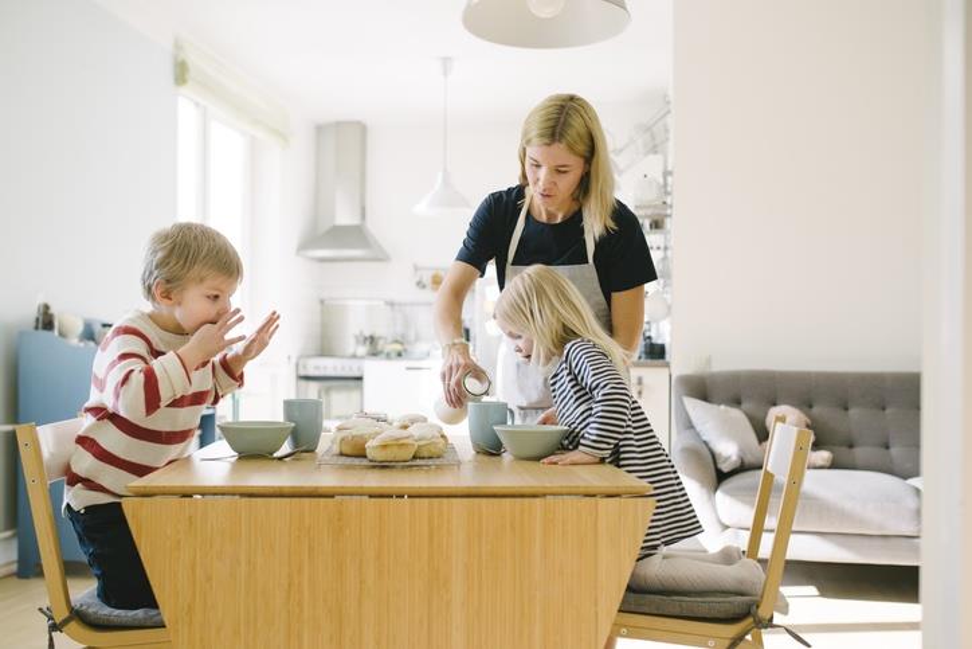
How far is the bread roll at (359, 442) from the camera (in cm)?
156.4
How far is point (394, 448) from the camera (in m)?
1.491
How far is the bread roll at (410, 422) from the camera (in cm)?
178.4
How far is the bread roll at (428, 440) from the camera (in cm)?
155.4
